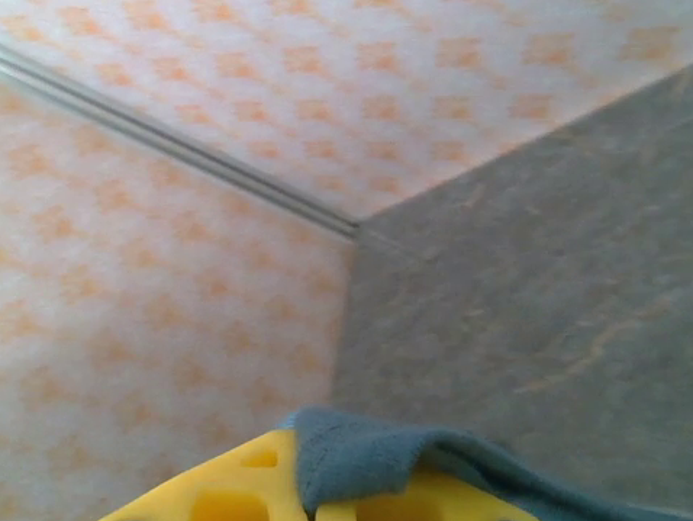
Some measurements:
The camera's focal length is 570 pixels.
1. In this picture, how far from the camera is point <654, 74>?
roughly 60.4 cm
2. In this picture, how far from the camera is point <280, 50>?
roughly 67.2 cm
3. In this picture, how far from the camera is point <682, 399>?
roughly 47.5 cm
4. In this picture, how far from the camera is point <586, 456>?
roughly 52.5 cm
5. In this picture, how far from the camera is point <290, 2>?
roughly 60.4 cm
